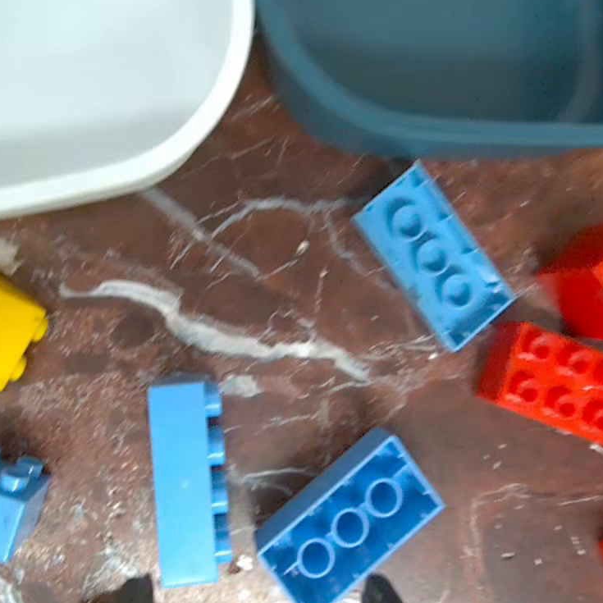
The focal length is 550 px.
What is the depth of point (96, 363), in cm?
21.5
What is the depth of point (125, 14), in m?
0.215
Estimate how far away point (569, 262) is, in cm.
21.5
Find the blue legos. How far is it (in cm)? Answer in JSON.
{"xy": [349, 523], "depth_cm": 20.5}
